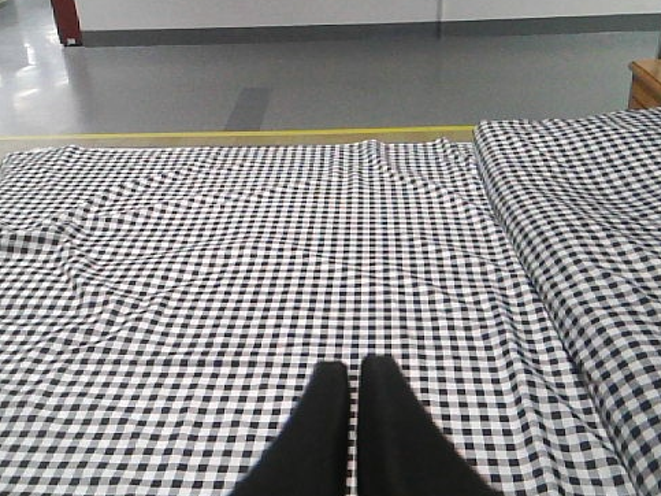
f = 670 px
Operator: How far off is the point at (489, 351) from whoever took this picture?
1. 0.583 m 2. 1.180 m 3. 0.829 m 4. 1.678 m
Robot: 3.
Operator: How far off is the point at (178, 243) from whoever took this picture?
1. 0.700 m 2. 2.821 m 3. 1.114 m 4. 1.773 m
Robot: 3.
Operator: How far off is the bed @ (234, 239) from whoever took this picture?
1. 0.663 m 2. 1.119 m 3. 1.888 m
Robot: 2.
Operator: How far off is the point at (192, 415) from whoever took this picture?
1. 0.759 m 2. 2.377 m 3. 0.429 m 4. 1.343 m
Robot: 1.
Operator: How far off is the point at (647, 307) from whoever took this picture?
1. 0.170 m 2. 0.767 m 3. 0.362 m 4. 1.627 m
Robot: 2.
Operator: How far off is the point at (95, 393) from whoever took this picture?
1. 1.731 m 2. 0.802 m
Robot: 2.
